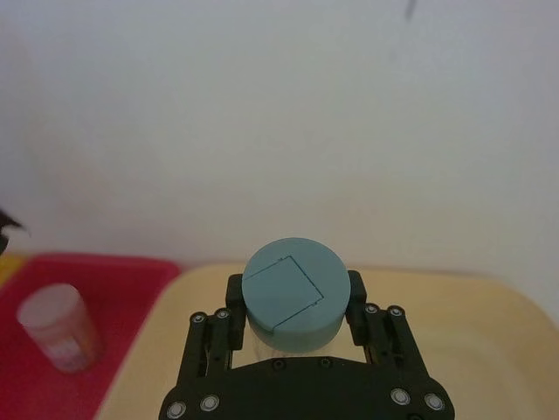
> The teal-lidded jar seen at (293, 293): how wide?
About 49 mm.
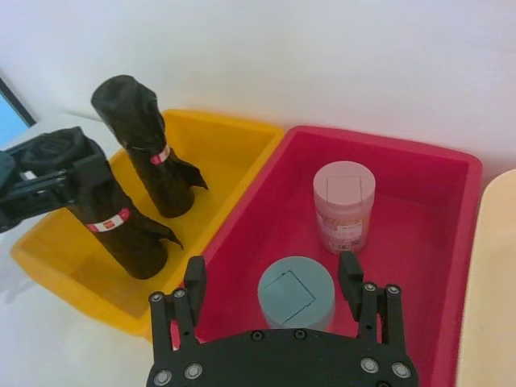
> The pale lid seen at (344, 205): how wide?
About 48 mm.
